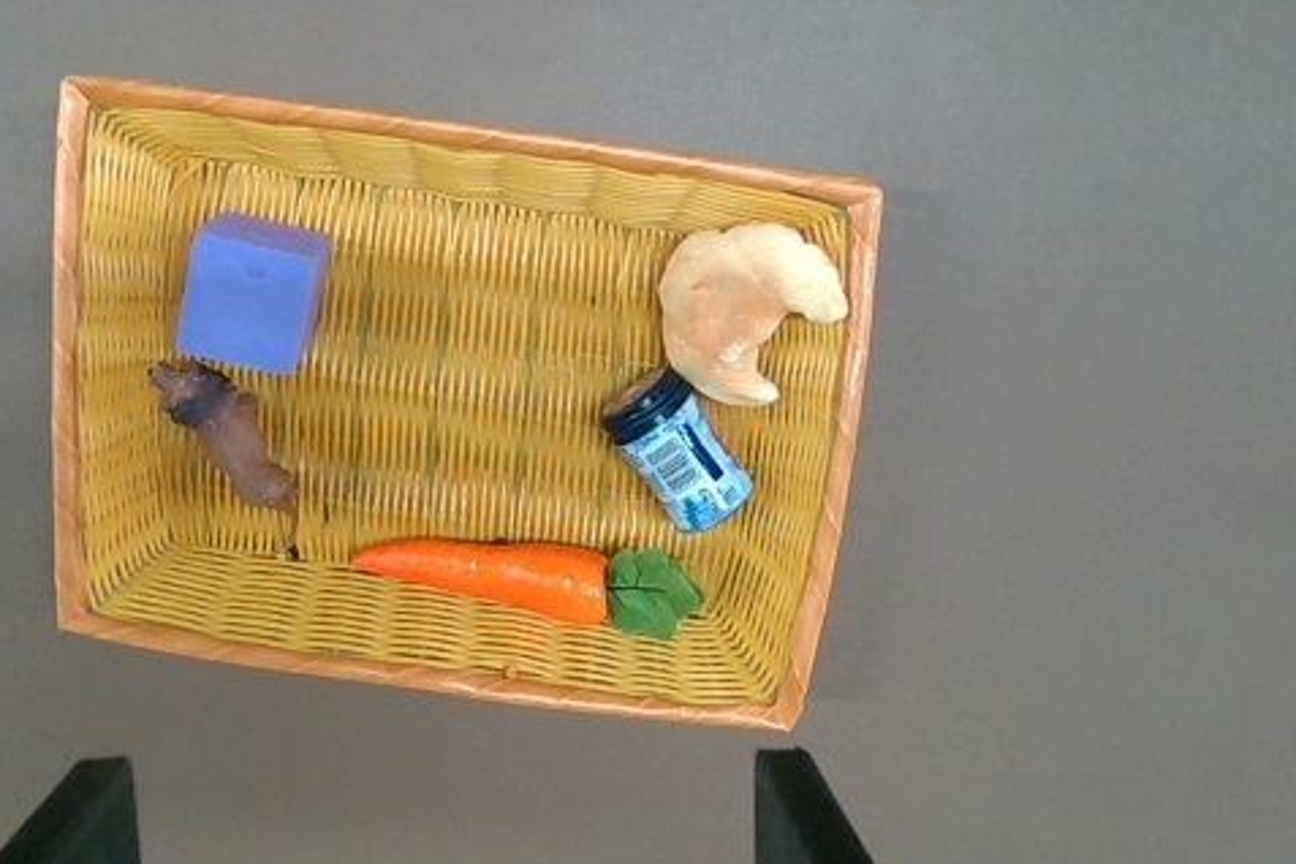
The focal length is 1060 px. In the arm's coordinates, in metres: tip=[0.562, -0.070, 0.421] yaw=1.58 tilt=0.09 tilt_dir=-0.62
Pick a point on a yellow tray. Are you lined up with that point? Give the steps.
Yellow tray: pixel (460, 137)
Spot straight below the gripper: (532, 351)
Gap right in the image ≈ -0.031 m
Gap up in the image ≈ 0.111 m
Image right, in the arm's axes = (cos(yaw), sin(yaw)) = (cos(1.58), sin(1.58)) = (-0.009, 1.000)
Image up, in the arm's axes = (-sin(yaw), cos(yaw)) = (-1.000, -0.009)
Move = gap right × image right + gap up × image up = -0.031 × (-0.009, 1.000) + 0.111 × (-1.000, -0.009) = (-0.111, -0.032) m
Goal = tip + move = (0.562, -0.070) + (-0.111, -0.032) = (0.451, -0.102) m
Distance to move = √((-0.111)² + (-0.032)²) = 0.116 m
Lined up (within 0.02 m)? 0.116 ≥ 0.02, so no
